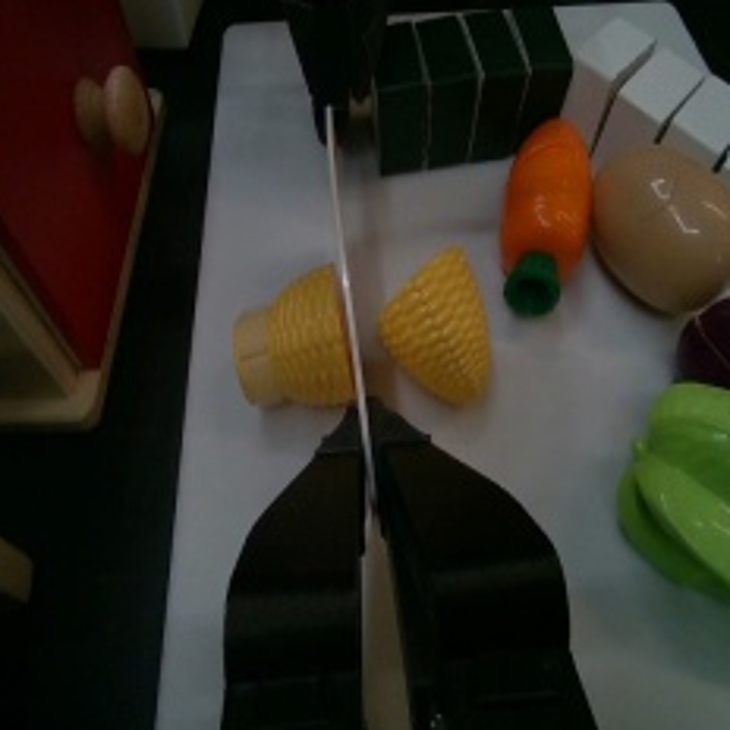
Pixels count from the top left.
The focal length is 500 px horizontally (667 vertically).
Taking the green pepper at pixel column 696, row 479 as the reference, how far behind it is the white board at pixel column 228, row 542 in depth?
A) 3.0 cm
B) 1.6 cm
=> A)
how far away is the carrot at pixel column 545, row 199 from the camera in this shot
A) 9.7 cm
B) 89.6 cm
C) 20.4 cm
D) 42.8 cm
=> C)
What's the distance from my viewpoint to the spot at pixel column 533, row 275?
A) 19.6 cm
B) 9.2 cm
=> A)
Is the spot at pixel column 725, row 533 nearer the camera than the spot at pixel column 89, row 401, or is it the reverse?
A) the spot at pixel column 89, row 401
B) the spot at pixel column 725, row 533
=> B)
